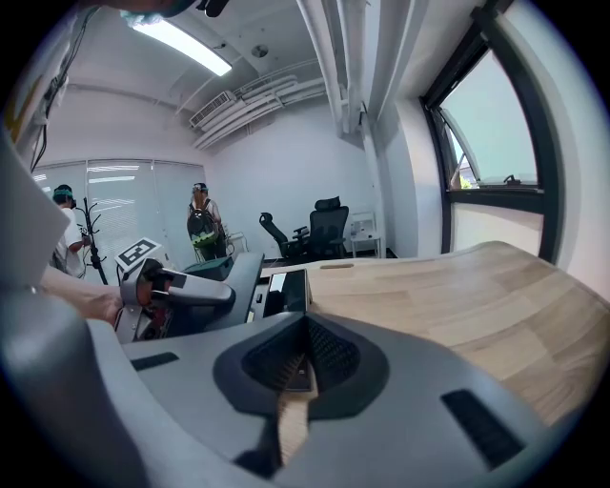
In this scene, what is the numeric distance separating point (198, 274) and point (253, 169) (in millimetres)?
2425

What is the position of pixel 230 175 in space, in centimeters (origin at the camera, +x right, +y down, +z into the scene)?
(-148.0, -130.4, 252.5)

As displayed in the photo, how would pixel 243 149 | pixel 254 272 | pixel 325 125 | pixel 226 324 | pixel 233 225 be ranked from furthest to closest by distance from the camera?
pixel 233 225
pixel 243 149
pixel 325 125
pixel 254 272
pixel 226 324

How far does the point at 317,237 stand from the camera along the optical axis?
5.470ft

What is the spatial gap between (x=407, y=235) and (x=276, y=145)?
235.4 centimetres

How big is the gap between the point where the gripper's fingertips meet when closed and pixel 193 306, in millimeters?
143

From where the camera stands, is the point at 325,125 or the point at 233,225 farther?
the point at 233,225

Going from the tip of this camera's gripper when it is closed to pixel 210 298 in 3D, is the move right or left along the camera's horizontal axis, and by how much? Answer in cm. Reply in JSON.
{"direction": "left", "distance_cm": 10.2}

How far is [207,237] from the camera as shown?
4.771 feet

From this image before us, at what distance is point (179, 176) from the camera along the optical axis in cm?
196.4

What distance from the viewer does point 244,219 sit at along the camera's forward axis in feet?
8.79

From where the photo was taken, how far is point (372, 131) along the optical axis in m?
1.49

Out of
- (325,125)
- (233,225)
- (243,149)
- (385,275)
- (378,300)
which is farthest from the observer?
(233,225)

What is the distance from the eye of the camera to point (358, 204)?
207.0cm

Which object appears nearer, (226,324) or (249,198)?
(226,324)

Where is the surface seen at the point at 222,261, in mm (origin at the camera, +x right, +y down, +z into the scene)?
(-352, 86, 565)

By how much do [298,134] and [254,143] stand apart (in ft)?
2.82

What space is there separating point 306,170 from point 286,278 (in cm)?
225.3

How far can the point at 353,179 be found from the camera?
2.00 m

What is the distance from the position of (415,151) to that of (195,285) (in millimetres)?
1451

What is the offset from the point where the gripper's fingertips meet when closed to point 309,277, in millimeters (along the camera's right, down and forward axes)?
(20, 58, 325)

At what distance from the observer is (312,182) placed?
2182 millimetres

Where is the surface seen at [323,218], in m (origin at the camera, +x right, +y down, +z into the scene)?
(0.219, -0.270, 1.674)

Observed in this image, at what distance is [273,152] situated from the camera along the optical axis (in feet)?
7.24

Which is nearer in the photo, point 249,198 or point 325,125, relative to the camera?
point 325,125

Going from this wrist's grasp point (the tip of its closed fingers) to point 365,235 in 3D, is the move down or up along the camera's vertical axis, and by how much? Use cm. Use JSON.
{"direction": "up", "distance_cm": 12.6}

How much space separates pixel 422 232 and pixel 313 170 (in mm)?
1754
